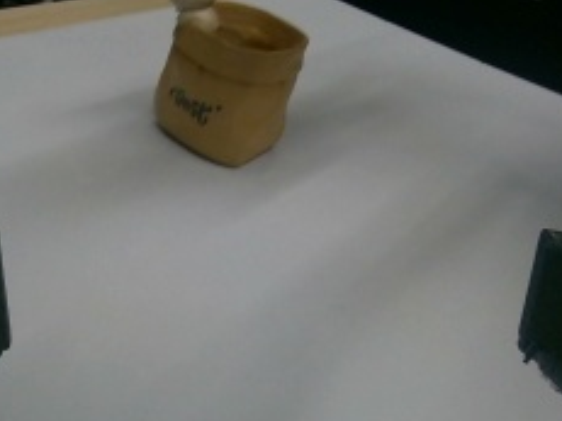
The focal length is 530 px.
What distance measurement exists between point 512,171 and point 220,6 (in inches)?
9.92

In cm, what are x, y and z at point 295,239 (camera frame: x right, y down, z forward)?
(0.7, 1.6, 29.2)

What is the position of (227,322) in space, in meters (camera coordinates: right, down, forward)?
(-0.025, 0.050, 0.235)

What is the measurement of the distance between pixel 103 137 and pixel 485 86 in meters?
0.40

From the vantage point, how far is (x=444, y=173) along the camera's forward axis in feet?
1.29

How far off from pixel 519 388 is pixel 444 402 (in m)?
0.04

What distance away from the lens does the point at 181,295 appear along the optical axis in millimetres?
239

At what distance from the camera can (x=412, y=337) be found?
261mm

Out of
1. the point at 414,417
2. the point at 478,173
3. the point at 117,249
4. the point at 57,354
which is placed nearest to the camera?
the point at 57,354

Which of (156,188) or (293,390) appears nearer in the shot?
(293,390)

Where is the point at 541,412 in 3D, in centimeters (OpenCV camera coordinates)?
(11.4, 9.0, 24.8)

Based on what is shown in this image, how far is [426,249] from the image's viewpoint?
317 mm

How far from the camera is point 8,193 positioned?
0.847ft

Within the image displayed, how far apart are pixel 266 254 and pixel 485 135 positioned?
10.56 inches

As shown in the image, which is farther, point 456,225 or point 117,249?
point 456,225

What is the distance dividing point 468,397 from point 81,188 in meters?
0.21

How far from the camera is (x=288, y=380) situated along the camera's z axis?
0.22 metres

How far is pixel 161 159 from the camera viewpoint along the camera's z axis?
31.6cm

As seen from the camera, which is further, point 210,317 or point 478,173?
point 478,173

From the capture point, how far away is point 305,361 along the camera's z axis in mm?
231

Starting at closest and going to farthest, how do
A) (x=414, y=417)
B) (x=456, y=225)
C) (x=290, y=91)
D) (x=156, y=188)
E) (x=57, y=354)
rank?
1. (x=57, y=354)
2. (x=414, y=417)
3. (x=156, y=188)
4. (x=290, y=91)
5. (x=456, y=225)

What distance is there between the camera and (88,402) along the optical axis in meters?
0.19

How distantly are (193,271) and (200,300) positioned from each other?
1.8 cm
